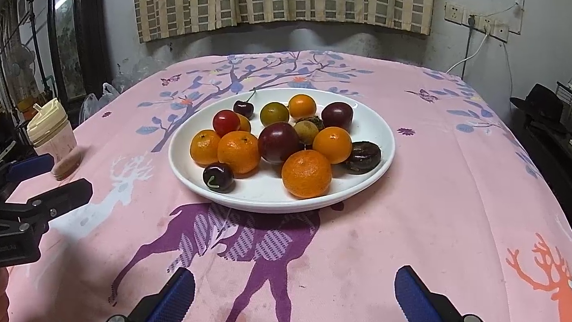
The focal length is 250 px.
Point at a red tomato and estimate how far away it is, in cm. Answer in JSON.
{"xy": [224, 122], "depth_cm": 24.5}
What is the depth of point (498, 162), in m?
0.26
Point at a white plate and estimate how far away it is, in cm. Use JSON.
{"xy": [261, 192], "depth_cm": 23.6}
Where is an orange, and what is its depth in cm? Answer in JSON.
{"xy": [333, 142], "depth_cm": 22.2}
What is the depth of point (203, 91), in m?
0.46
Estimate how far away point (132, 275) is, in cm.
17.5
